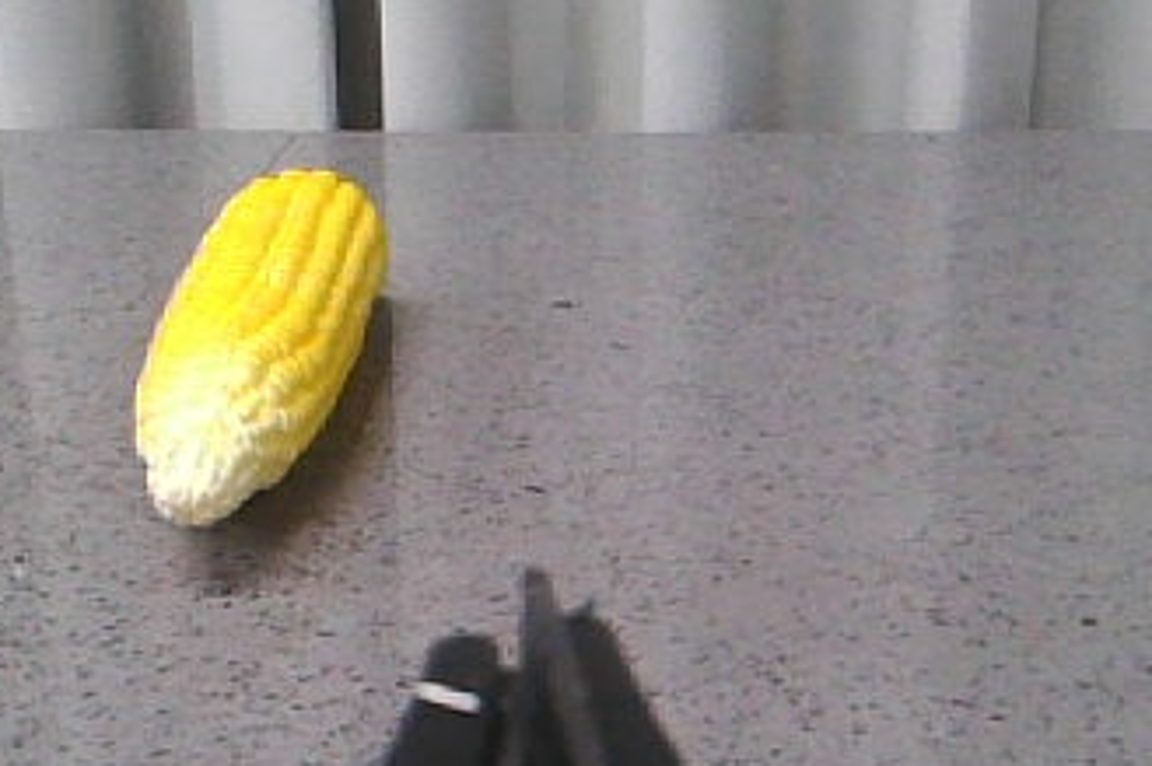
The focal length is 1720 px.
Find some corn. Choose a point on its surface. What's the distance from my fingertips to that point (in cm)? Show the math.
Where the fingertips would meet: at (541, 760), depth ≈ 11.7 cm
Corn: at (264, 327), depth ≈ 40.0 cm
Forward = object depth − fingertip depth = 40.0 − 11.7 = 28.3 cm
Right of the fingertips ≈ -5.7 cm
Down from the fingertips ≈ -2.3 cm
Distance = √(forward² + right² + down²) = √(28.3² + (-5.7)² + (-2.3)²) = 29.0 cm
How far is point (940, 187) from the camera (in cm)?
65.7
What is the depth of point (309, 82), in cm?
75.3
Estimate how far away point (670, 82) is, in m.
0.731
